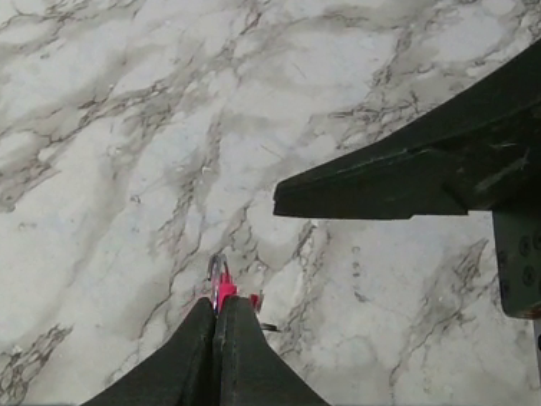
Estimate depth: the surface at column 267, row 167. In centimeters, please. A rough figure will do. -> About 44 centimeters
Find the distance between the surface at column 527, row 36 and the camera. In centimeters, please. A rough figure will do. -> About 53 centimeters
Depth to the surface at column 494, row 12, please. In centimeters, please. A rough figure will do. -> About 53 centimeters
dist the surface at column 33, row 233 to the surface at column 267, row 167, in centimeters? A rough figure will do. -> About 18 centimeters
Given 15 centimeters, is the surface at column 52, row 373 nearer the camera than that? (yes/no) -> No
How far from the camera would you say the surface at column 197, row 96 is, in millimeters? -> About 460 millimeters
